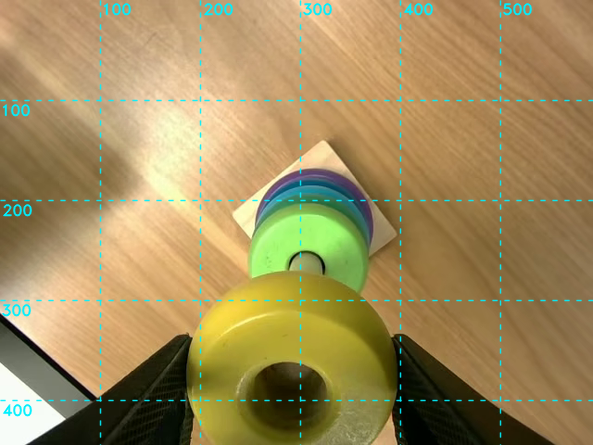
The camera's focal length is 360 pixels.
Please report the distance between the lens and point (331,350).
7.6cm
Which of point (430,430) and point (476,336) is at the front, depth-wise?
point (430,430)
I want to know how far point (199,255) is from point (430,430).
23.2cm
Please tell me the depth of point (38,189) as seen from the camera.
27.9cm
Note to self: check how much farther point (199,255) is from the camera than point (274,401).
19.1cm
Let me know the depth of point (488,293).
27.4cm
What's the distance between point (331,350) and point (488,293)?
24.6cm
